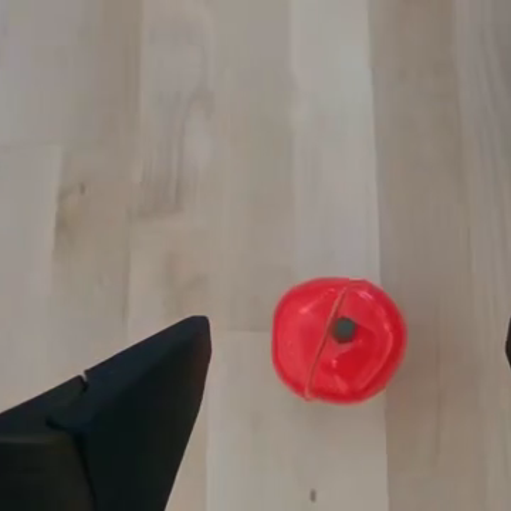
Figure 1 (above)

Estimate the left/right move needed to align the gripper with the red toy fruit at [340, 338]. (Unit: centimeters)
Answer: Left by 0.3 cm.
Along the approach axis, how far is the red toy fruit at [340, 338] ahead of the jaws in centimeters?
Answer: 6.9 cm.
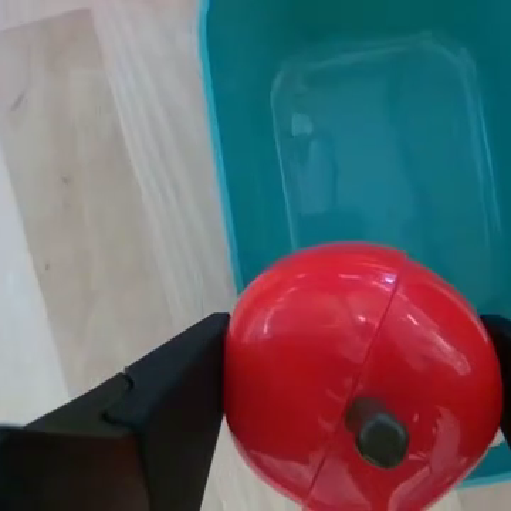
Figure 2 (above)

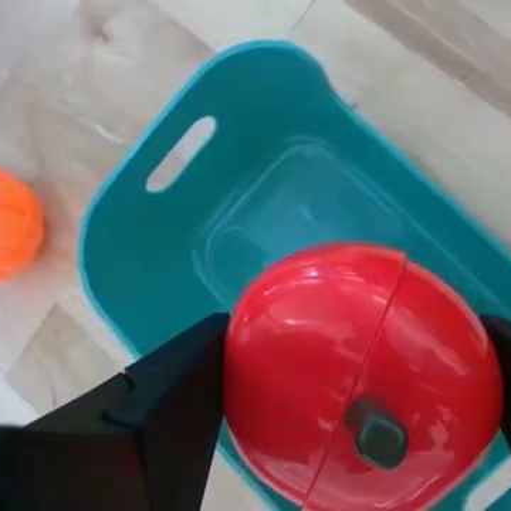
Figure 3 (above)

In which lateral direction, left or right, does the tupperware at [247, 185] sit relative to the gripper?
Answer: Left.
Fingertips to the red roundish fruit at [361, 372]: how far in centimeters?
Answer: 3.4 cm.
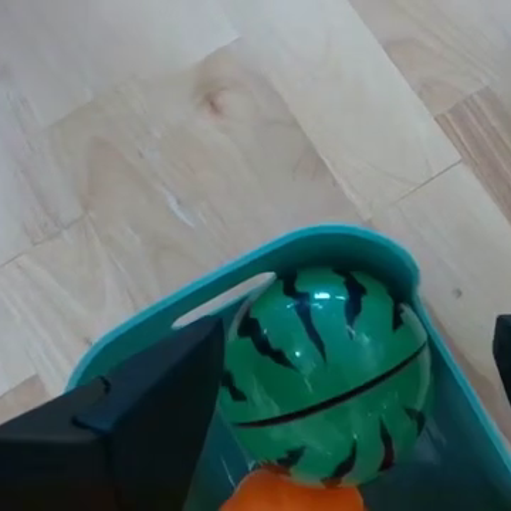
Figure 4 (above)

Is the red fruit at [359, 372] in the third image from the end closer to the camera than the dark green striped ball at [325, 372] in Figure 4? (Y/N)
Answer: Y.
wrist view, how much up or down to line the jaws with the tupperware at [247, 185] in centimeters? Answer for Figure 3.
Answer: Up by 2.0 cm.
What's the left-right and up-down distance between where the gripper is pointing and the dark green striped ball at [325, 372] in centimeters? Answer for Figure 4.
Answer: Left by 0.9 cm / down by 0.3 cm.
